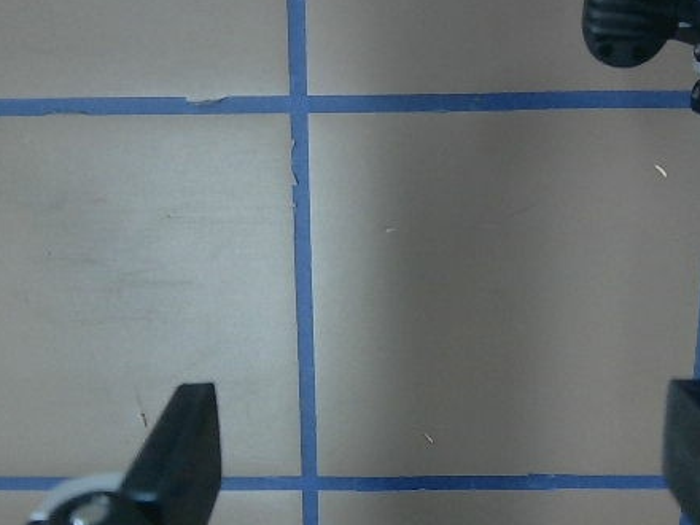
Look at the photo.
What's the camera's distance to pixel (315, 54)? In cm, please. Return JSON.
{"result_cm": 40.7}

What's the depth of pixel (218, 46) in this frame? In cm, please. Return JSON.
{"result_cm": 40.9}

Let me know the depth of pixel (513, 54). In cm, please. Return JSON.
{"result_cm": 40.0}

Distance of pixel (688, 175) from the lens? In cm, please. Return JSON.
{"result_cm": 41.2}

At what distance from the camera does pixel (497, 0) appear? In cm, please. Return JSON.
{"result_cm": 39.2}

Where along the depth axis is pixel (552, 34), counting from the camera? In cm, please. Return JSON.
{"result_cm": 39.5}

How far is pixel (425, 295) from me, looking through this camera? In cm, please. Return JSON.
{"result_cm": 44.1}

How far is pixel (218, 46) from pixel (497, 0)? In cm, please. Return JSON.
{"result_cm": 15.5}

